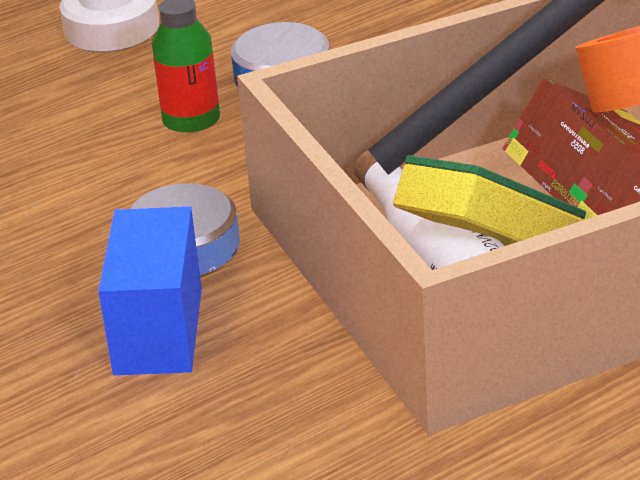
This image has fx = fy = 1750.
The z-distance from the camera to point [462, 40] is 4.4 feet.
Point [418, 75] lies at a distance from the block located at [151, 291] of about 1.0 feet.
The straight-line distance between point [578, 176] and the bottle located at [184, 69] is 1.2 feet.
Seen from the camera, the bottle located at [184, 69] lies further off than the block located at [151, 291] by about 0.9 feet.
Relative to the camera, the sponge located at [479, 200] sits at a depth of 3.8 feet.
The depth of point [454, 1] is 5.3 feet.
